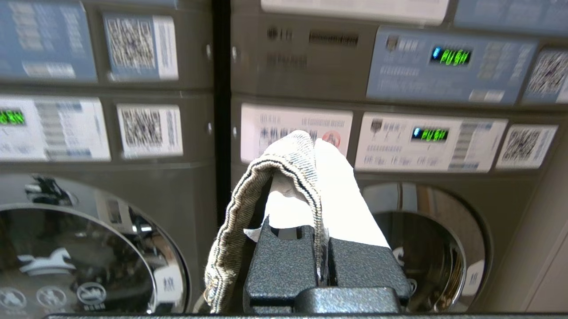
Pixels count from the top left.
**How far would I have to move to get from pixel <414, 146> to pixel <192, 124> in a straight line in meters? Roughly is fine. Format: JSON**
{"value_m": 0.41}

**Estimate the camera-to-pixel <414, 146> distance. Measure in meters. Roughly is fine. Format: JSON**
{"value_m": 0.53}

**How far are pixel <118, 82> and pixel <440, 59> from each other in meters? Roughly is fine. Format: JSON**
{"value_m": 0.53}

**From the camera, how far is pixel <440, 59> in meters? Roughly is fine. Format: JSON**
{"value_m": 0.47}

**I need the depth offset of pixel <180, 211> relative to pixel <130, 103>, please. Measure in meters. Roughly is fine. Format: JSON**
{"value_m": 0.10}

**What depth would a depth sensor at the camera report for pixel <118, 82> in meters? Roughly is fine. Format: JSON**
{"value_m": 0.46}

